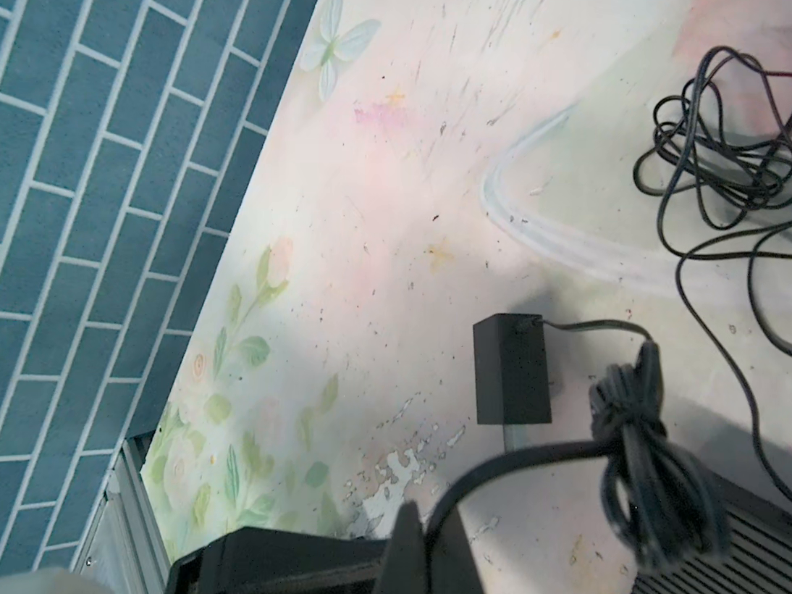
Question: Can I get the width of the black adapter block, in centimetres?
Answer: About 3.7 centimeters, judging by the image.

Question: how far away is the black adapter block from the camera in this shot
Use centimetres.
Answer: That's 24.4 centimeters.

